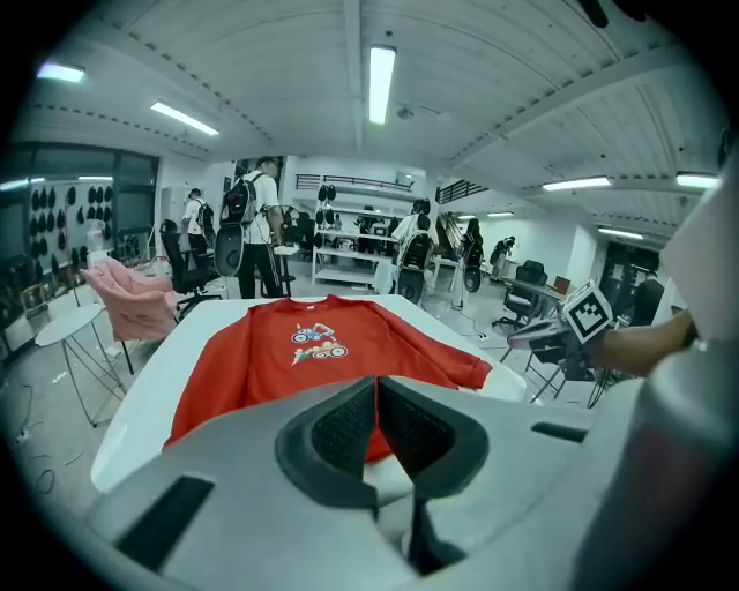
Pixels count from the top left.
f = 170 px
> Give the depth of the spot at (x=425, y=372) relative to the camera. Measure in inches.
About 12.6 inches from the camera.
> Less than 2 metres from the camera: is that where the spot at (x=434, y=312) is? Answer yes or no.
No.
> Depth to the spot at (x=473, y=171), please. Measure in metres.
Looks like 3.098 metres.
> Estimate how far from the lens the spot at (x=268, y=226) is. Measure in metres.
Depth: 1.418 metres.
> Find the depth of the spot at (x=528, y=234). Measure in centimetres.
408.4 centimetres or so.
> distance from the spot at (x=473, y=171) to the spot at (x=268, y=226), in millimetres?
They're about 4171 millimetres apart.
